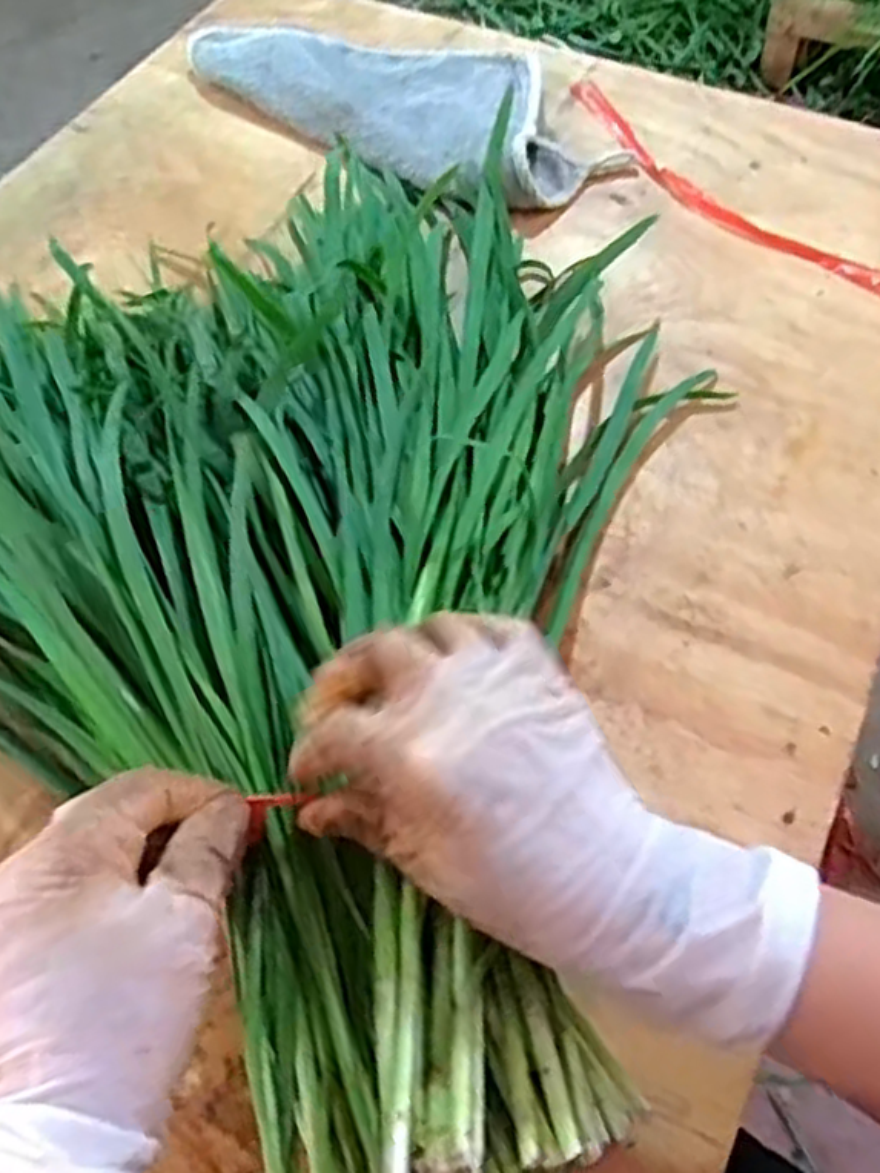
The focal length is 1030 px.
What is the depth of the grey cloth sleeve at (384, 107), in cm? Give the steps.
Edges: (188, 59), (636, 163)
Real span ≈ 31.1 cm
Apparent span = √((636 - 188)² + (163 - 59)²) = 460 px
Depth = focal length · real span / apparent span = 1030 · 31.1 / 460 = 69.6 cm
